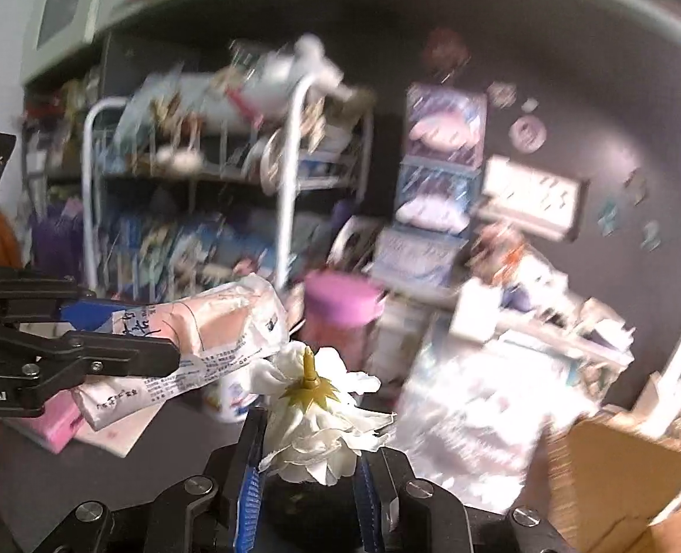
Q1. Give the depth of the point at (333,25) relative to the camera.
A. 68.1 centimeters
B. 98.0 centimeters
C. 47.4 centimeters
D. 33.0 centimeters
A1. C

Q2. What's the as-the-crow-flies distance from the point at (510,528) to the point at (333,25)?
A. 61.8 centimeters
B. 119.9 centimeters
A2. A

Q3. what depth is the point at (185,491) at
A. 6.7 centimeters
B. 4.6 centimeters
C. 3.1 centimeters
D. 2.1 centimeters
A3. A

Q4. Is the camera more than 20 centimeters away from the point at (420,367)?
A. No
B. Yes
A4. B

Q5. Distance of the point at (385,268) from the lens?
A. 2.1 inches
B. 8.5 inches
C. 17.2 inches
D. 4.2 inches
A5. C

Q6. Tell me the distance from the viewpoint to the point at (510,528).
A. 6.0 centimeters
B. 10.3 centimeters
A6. A

